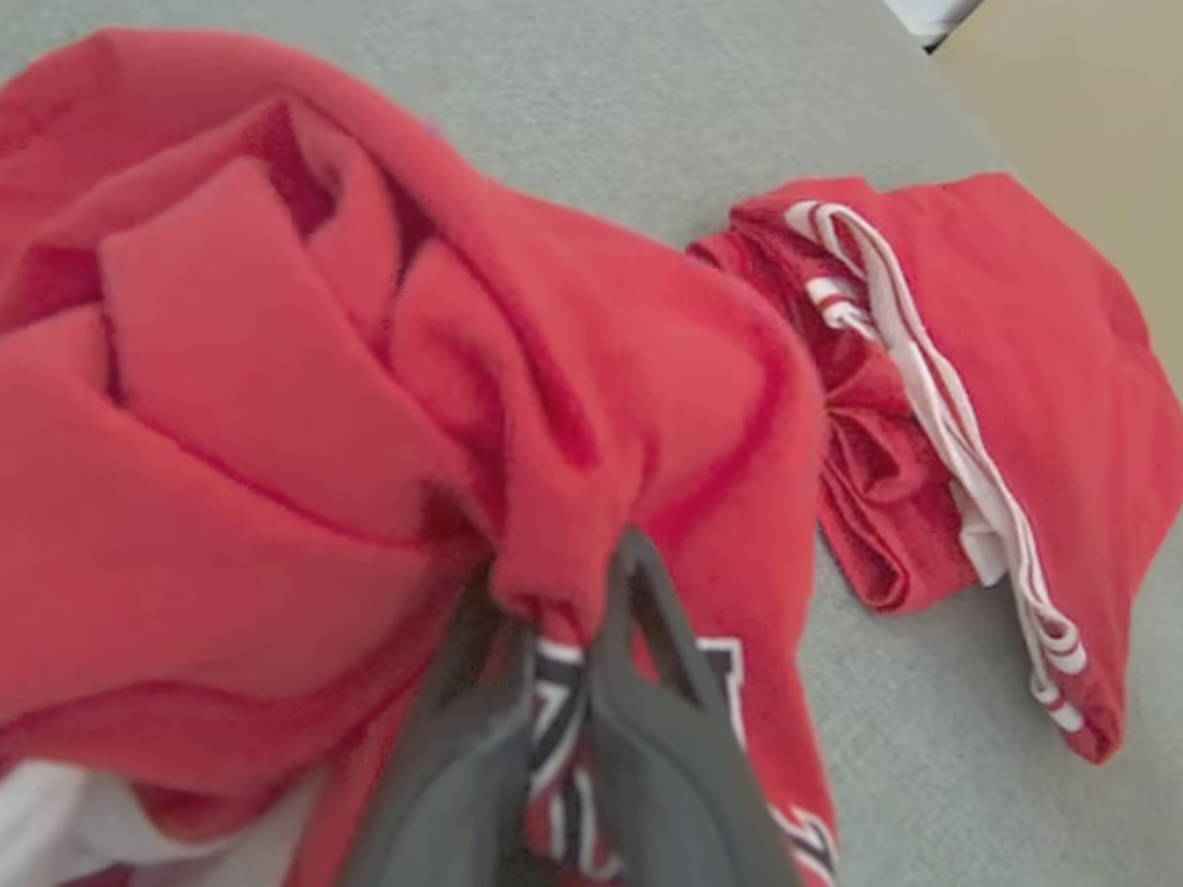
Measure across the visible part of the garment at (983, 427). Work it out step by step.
True size ≈ 18.9 cm
Edge pixels: (876, 191), (1122, 732)
Apparent size = √((1122 - 876)² + (732 - 191)²) = 594 px
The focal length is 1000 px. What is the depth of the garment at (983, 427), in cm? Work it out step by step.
Depth = focal length · true size / apparent size = 1000 · 18.9 / 594 = 31.8 cm
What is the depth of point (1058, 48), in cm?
119.3
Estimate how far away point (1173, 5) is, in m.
1.089
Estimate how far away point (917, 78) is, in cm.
50.7
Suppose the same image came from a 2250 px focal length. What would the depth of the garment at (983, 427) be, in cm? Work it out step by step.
Depth = focal length · true size / apparent size = 2250 · 18.9 / 594 = 71.6 cm
